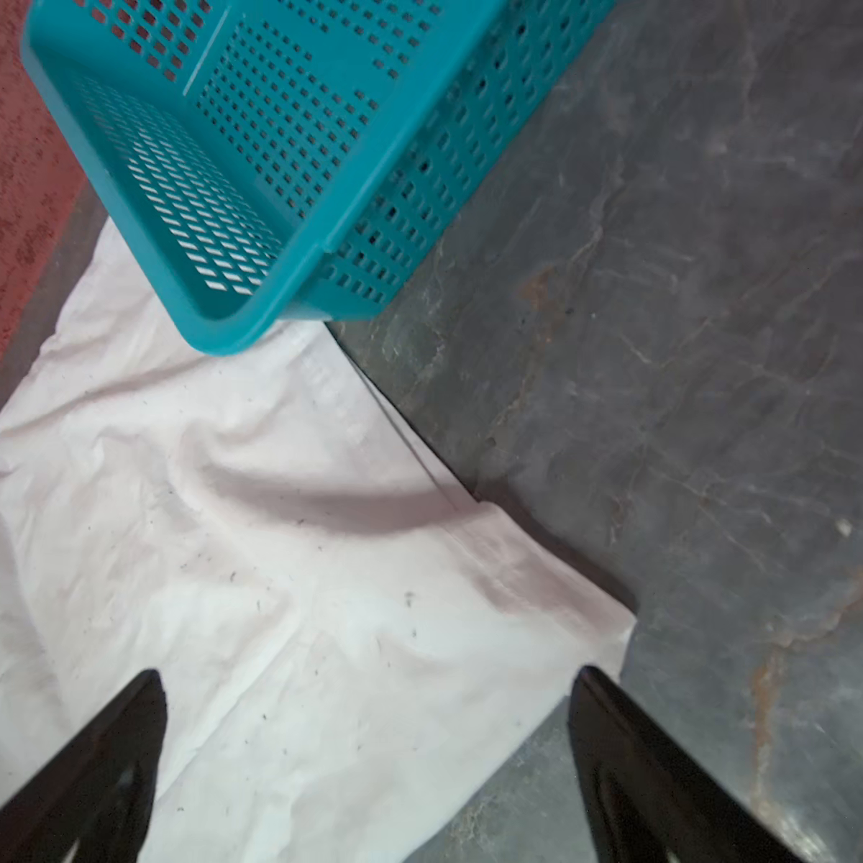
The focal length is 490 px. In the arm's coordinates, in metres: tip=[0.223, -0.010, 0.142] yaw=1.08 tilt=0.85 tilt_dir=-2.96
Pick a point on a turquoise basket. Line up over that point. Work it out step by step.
Turquoise basket: at (285, 136)
Going straight down, the gripper lands at: (538, 596)
Offset right in the picture ≈ -0.144 m
Offset up in the picture ≈ 0.261 m
Picture right, in the arm's axes = (cos(yaw), sin(yaw)) = (cos(1.08), sin(1.08)) = (0.471, 0.882)
Picture up, in the arm's axes = (-sin(yaw), cos(yaw)) = (-0.882, 0.471)
Move = offset right × picture right + offset up × picture up = -0.144 × (0.471, 0.882) + 0.261 × (-0.882, 0.471) = (-0.298, -0.004) m
Goal = tip + move = (0.223, -0.010) + (-0.298, -0.004) = (-0.075, -0.014) m
Length of the move = √((-0.298)² + (-0.004)²) = 0.298 m
Already lined up (within 0.02 m)? 0.298 ≥ 0.02, so no
